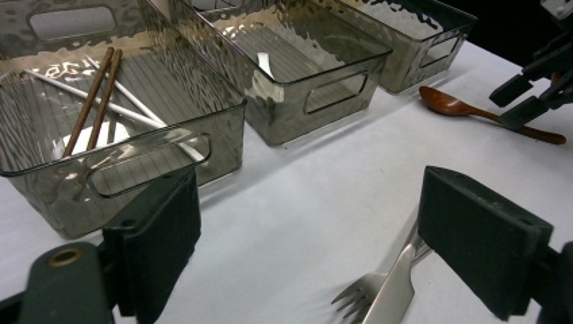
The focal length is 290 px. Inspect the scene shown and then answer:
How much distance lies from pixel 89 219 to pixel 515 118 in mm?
431

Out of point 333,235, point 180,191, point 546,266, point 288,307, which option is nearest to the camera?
point 546,266

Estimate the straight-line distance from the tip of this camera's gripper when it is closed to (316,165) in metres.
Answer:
0.180

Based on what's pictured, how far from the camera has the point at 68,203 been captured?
18.6cm

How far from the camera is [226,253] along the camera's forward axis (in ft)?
0.721

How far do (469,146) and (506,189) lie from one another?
0.205ft

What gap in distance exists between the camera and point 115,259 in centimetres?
6.3

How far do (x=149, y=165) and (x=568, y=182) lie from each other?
43.6cm

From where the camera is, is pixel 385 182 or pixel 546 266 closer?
pixel 546 266

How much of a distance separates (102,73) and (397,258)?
1.175ft

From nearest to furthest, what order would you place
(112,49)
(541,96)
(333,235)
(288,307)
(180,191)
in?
(180,191) < (288,307) < (333,235) < (541,96) < (112,49)

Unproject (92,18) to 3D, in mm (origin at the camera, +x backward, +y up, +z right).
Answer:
(-346, 171, -230)

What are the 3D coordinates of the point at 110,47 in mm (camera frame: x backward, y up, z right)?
(-370, 145, -223)

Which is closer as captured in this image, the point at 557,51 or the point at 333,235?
the point at 333,235

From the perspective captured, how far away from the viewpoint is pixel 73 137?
252 mm

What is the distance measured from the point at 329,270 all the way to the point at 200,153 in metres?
0.154

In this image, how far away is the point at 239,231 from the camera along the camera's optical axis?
234mm

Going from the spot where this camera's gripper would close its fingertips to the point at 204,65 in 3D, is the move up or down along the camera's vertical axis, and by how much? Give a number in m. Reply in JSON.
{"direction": "up", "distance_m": 0.094}

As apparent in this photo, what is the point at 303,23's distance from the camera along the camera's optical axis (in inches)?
16.17

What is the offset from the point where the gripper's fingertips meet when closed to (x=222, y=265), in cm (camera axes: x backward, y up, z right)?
(-10.1, -6.9, -5.7)

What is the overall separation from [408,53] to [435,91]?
0.067 metres

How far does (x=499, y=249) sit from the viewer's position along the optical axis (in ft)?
0.221

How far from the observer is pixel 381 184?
0.931ft

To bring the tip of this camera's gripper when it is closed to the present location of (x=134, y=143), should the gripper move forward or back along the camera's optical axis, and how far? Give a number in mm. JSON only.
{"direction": "forward", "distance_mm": 72}

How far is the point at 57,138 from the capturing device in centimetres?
27.4

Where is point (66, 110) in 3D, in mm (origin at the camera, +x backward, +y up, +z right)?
(-302, 54, -227)
